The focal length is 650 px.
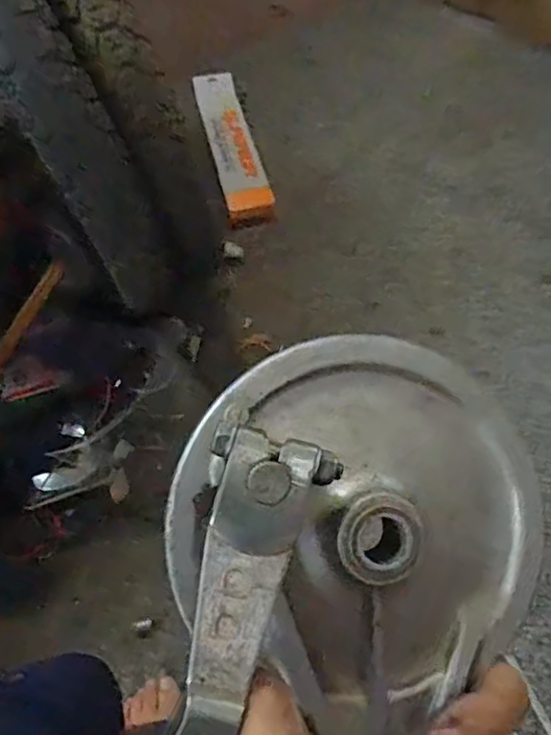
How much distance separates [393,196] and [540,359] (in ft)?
1.39

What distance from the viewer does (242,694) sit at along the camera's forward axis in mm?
173

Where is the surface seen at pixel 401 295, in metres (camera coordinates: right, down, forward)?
(0.196, -0.112, 1.021)

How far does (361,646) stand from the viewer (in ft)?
0.70

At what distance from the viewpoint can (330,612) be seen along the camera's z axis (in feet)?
0.70

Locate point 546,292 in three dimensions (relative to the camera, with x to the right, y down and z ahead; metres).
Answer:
(0.420, -0.115, 1.013)

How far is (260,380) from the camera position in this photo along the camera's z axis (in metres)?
0.22

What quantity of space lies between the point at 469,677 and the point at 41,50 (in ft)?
2.11

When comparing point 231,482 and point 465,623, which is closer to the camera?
point 231,482

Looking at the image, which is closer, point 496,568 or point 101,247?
point 496,568

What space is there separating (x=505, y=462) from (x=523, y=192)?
1082 mm

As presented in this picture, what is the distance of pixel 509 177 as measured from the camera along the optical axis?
1227mm

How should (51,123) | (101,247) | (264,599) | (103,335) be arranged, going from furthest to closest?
(103,335), (101,247), (51,123), (264,599)

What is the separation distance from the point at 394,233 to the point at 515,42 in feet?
2.23

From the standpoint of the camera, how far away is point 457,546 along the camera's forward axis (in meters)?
0.23

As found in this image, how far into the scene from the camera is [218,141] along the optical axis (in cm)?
128.3

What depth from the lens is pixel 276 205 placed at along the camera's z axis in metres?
1.15

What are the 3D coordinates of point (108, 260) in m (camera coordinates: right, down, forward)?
(-0.196, -0.125, 0.765)

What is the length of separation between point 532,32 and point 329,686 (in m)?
1.60

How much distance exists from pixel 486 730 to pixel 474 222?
104.0cm

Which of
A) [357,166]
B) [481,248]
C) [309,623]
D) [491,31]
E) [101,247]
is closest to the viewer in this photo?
[309,623]

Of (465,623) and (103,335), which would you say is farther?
(103,335)

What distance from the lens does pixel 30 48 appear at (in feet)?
2.02
